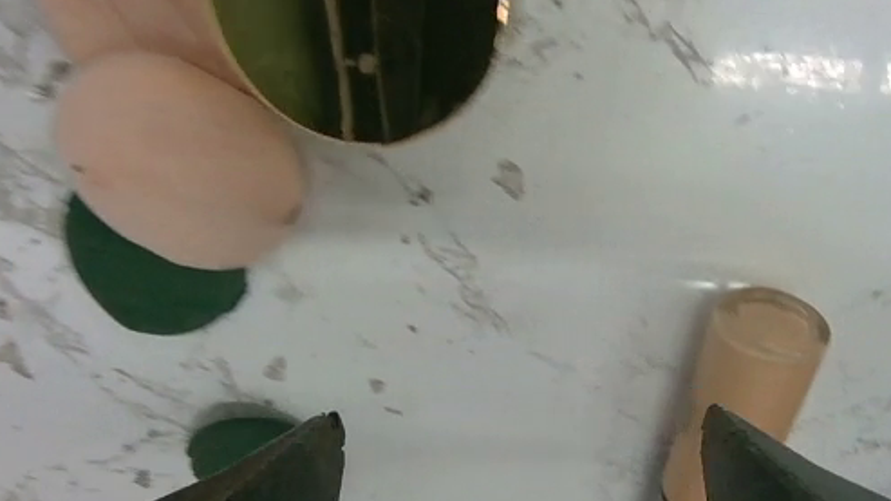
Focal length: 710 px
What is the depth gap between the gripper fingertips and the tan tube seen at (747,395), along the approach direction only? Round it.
1 inch
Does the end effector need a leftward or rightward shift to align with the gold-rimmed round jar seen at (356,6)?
left
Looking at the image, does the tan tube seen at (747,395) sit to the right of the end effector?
yes
